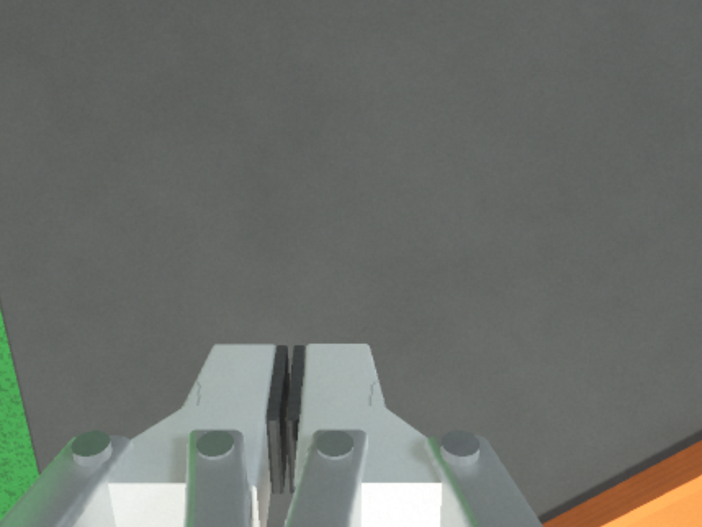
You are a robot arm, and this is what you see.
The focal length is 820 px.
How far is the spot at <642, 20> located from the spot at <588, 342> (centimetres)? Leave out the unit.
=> 11.9
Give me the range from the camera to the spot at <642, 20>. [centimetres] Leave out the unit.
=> 23.5
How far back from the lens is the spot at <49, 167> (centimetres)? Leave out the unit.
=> 25.8
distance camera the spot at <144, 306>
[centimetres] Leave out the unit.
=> 28.9
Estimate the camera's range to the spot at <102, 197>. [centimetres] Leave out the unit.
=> 26.5
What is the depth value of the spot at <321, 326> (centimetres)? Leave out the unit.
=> 29.5
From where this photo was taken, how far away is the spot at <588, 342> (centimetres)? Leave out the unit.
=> 30.1
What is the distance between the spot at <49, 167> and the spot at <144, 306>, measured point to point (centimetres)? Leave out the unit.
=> 6.0
